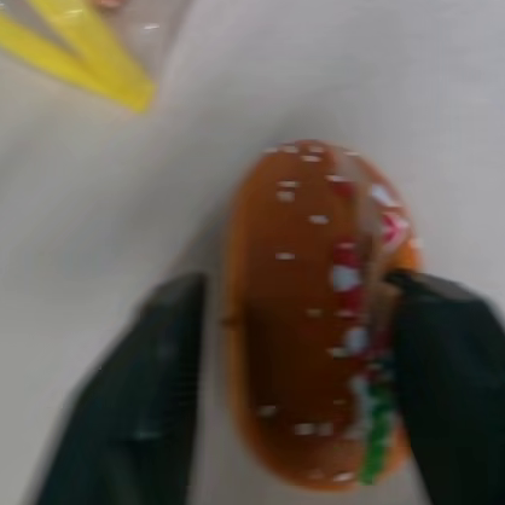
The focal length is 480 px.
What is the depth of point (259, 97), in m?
0.152
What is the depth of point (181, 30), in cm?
15.9
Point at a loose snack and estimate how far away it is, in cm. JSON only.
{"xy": [314, 307], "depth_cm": 9.0}
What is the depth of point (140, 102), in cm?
14.4
